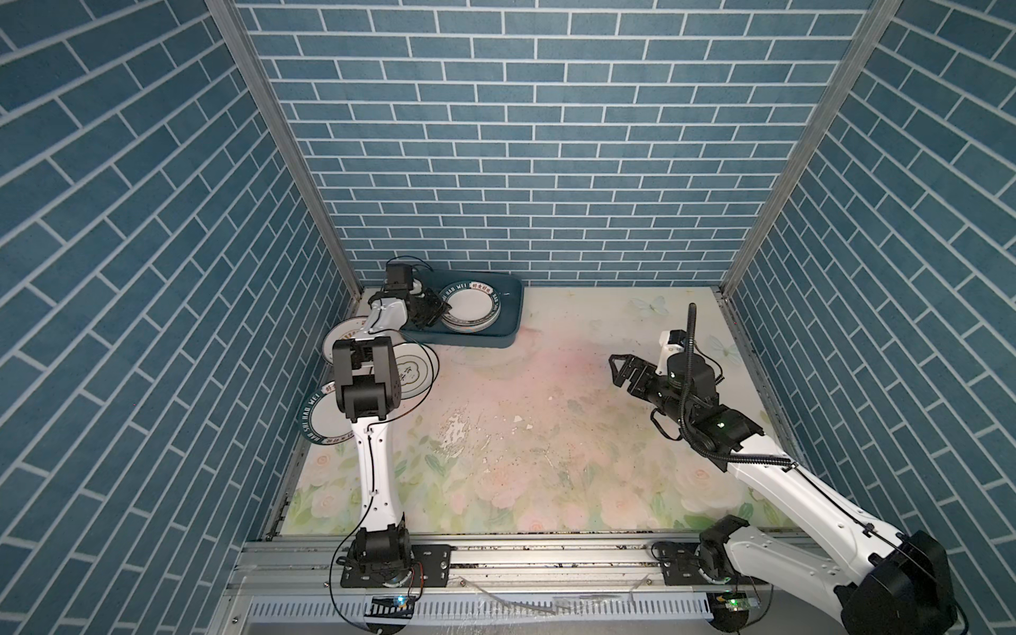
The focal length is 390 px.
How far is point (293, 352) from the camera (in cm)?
94.5
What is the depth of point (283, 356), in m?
0.91
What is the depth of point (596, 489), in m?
0.85
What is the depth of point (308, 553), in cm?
78.3
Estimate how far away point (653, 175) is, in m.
0.99
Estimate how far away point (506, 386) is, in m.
1.03
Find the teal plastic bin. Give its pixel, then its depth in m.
(508, 284), 1.203 m
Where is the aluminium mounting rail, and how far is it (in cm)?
(502, 582), 74.3 cm
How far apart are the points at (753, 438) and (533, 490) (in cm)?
47.3
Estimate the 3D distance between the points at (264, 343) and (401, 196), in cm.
48.9
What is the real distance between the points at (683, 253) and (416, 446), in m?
0.93
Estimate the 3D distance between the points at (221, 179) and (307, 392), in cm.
52.6
